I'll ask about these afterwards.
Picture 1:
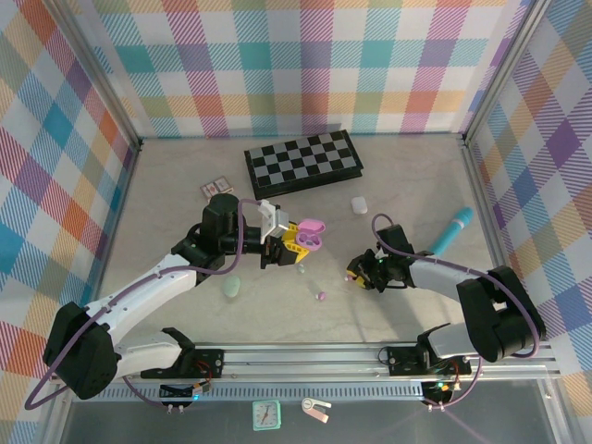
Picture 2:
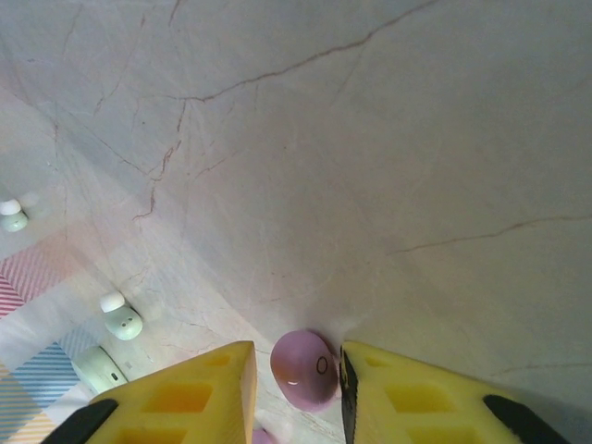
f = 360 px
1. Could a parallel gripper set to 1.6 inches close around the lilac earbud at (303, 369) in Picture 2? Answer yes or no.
Yes.
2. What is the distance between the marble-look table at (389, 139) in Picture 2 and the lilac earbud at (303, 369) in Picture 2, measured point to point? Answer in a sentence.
As the crow flies, the marble-look table at (389, 139) in Picture 2 to the lilac earbud at (303, 369) in Picture 2 is 2.4 inches.
